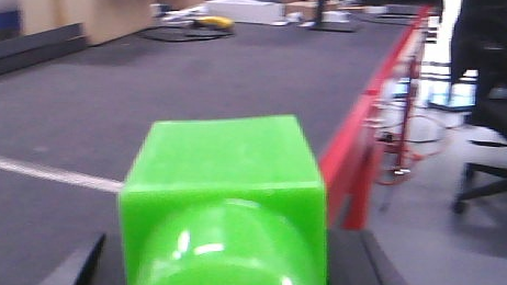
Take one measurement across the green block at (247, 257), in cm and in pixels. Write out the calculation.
Real span ≈ 3.5 cm
Endpoints: (124, 257), (326, 257)
Span in pixels = 326 − 124 = 202 px
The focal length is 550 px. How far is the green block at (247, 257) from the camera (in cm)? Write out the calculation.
Distance = focal length × real span / span in pixels = 550 × 3.5 / 202 = 9.5 cm
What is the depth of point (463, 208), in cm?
221.5
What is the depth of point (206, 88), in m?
1.272
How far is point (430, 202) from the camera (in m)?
2.297
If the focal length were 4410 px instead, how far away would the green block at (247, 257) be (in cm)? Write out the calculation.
Distance = focal length × real span / span in pixels = 4410 × 3.5 / 202 = 76.4 cm
